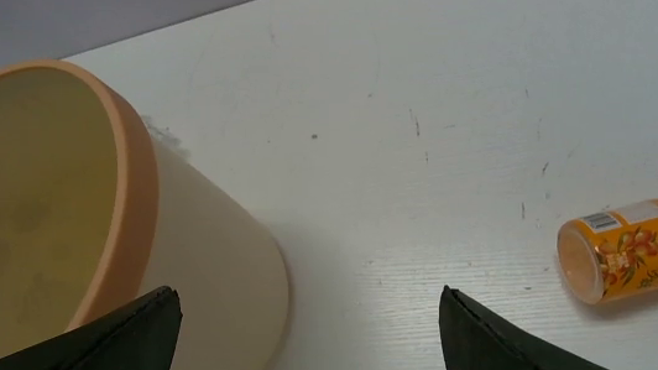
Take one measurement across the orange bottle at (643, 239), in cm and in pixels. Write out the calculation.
True size ≈ 5.8 cm
Endpoints: (635, 204), (656, 287)
Size in the image = √((656 − 635)² + (287 − 204)²) = 86 px
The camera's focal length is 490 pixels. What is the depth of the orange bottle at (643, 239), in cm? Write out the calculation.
Depth = focal length × true size / size in the image = 490 × 5.8 / 86 = 33.0 cm
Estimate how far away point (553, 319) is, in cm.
38.7
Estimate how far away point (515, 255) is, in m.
0.413
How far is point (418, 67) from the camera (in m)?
0.504
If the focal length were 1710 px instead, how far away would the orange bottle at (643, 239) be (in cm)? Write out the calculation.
Depth = focal length × true size / size in the image = 1710 × 5.8 / 86 = 115.3 cm
